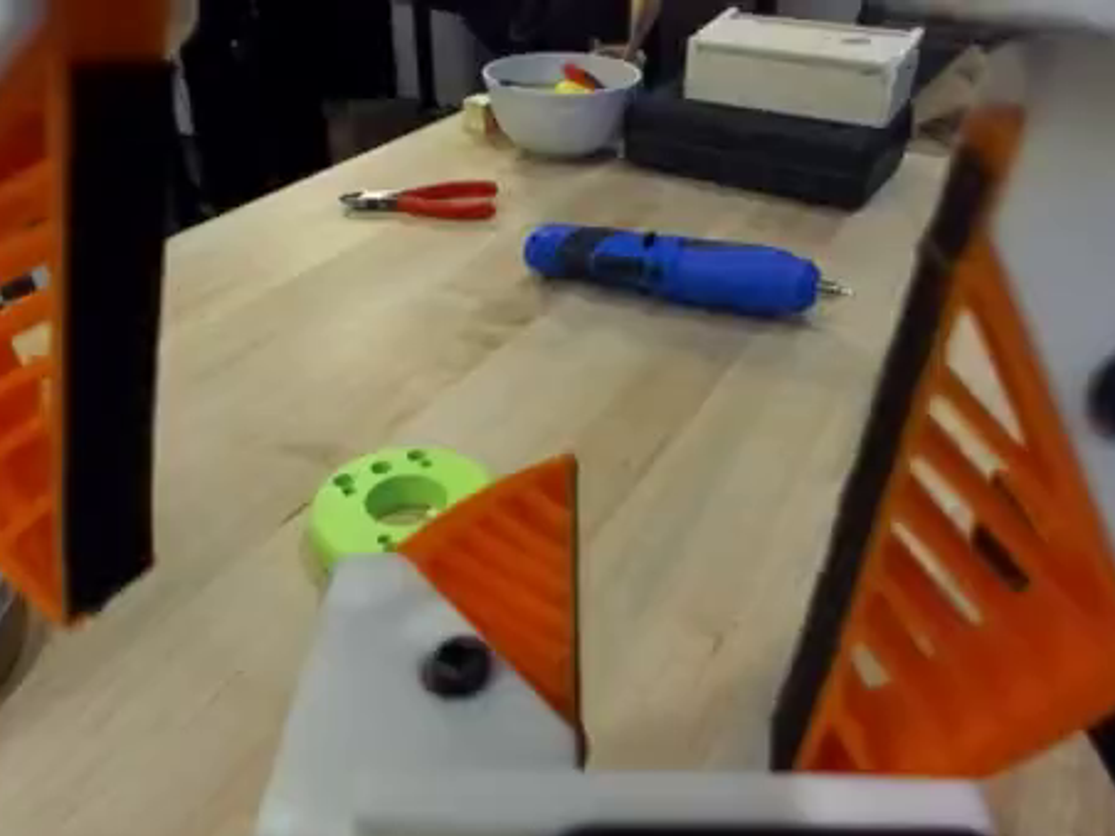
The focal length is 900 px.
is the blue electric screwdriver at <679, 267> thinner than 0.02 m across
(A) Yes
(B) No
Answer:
B
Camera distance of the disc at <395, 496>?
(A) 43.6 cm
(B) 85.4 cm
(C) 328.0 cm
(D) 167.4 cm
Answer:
A
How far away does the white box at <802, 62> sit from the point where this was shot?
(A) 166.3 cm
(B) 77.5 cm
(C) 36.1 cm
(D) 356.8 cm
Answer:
B
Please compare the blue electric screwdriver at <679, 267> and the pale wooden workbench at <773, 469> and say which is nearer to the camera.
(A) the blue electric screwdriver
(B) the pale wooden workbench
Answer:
B
